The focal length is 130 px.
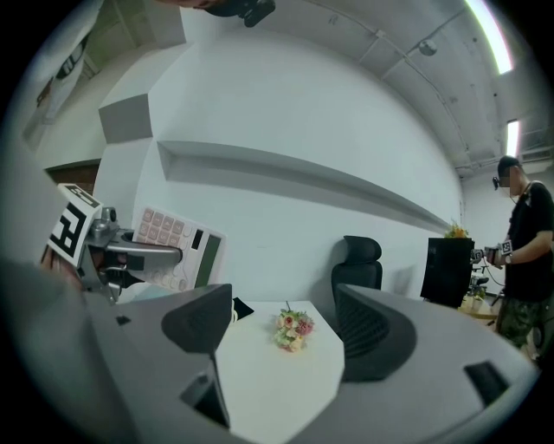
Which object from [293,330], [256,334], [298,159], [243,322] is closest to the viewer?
[293,330]

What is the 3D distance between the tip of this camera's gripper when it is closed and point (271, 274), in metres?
0.63

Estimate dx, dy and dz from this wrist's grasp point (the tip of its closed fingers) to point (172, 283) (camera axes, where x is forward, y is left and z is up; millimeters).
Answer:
(46, 156, -42)

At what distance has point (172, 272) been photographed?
15.6cm

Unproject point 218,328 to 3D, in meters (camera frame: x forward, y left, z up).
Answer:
(0.064, 0.039, -0.069)

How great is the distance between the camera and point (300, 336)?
35.4cm

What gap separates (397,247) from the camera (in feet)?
3.14

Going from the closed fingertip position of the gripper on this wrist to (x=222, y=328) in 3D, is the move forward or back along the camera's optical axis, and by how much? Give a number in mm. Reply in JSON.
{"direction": "back", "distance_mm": 39}

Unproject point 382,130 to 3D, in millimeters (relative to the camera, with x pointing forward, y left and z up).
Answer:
(734, -782, 693)

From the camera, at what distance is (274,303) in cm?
63.3

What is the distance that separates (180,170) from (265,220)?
1.804 feet

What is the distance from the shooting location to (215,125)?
47.9 centimetres

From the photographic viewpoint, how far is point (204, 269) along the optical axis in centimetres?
17.7

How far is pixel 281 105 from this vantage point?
553 mm

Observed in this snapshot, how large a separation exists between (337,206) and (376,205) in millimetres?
405

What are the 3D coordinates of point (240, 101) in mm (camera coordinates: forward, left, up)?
(504, 202, 592)

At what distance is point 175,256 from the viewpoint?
0.15 m

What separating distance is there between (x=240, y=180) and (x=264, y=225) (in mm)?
273

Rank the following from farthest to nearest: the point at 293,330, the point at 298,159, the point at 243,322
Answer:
the point at 298,159 > the point at 243,322 > the point at 293,330

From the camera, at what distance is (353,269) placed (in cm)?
69.2

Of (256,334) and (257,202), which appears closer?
(256,334)

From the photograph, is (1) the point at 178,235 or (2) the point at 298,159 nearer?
(1) the point at 178,235

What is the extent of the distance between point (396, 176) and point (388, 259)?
2.267 feet

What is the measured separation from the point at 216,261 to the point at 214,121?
626mm

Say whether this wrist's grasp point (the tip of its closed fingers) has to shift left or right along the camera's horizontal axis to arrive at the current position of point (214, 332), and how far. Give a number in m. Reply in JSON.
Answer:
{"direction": "left", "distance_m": 0.034}

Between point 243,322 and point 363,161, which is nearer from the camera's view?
point 243,322

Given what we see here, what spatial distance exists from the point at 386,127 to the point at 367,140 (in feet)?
1.31
